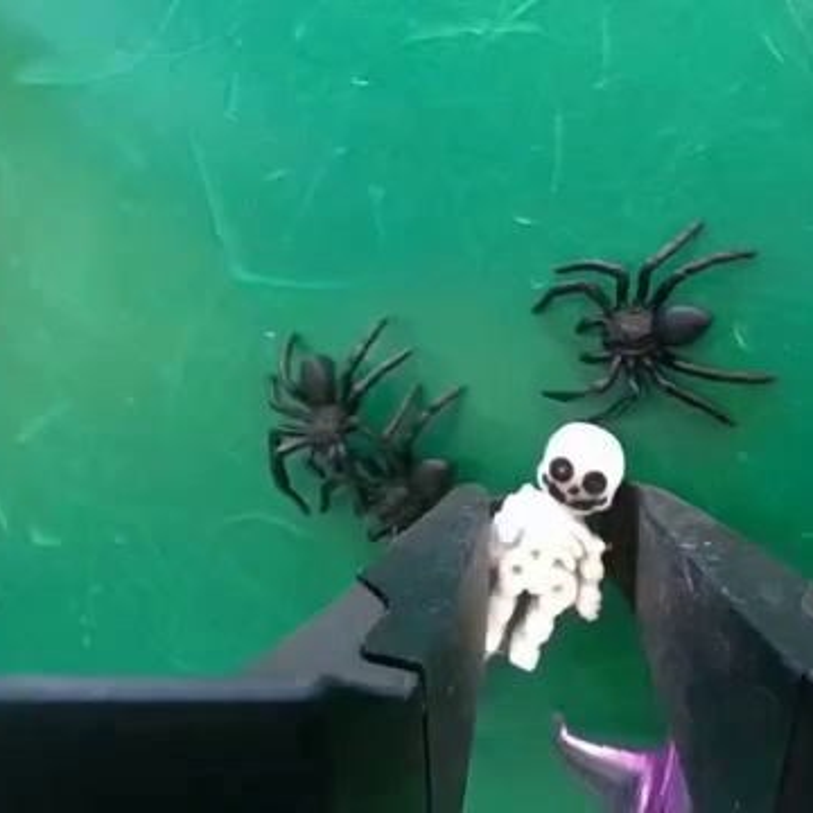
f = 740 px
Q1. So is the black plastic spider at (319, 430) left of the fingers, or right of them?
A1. Left.

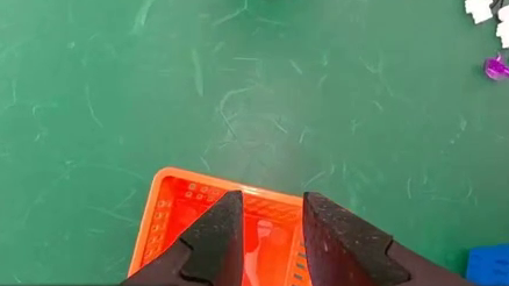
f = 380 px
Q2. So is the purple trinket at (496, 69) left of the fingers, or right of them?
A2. Right.

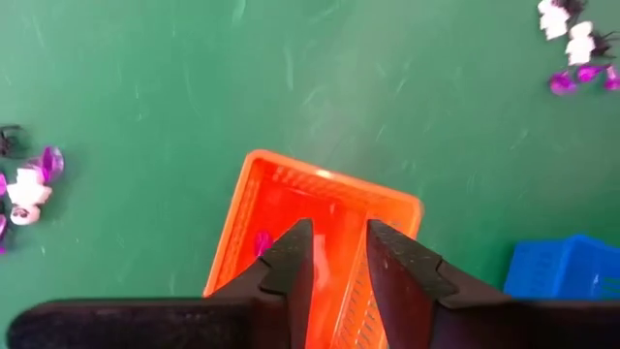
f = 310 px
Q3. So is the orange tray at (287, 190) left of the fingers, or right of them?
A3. Left.

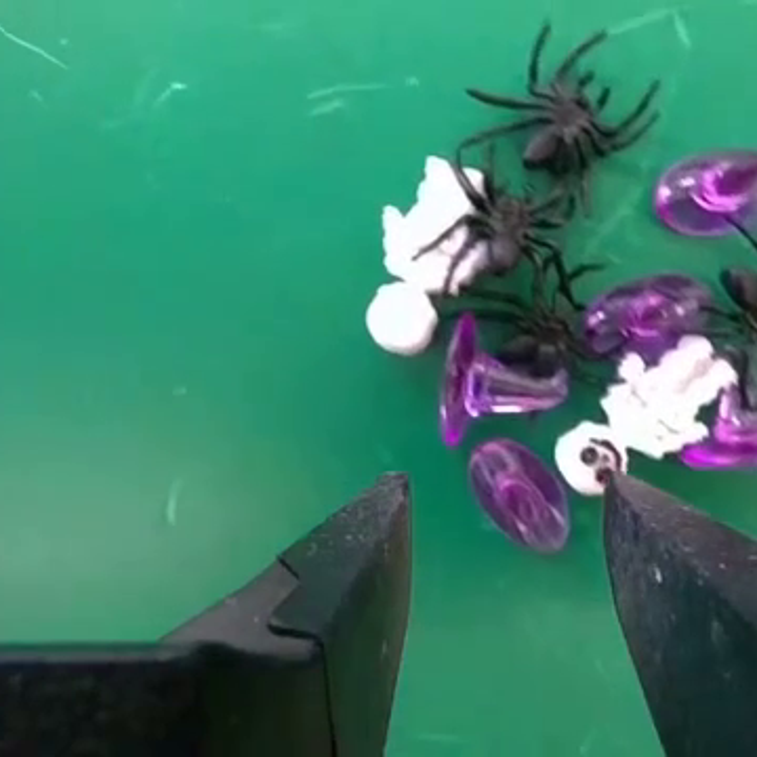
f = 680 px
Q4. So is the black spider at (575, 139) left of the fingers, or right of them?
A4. Right.

